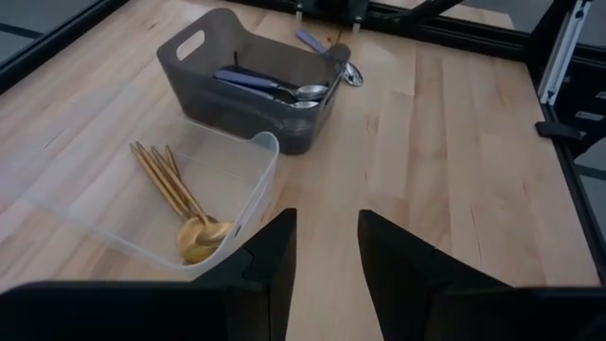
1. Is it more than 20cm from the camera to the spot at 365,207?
yep
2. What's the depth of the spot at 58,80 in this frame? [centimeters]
approx. 40.5cm
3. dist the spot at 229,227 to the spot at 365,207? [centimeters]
approx. 14.6cm
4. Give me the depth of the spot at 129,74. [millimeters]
approx. 426mm
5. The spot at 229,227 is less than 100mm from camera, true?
nope
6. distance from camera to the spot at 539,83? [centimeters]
approx. 49.2cm
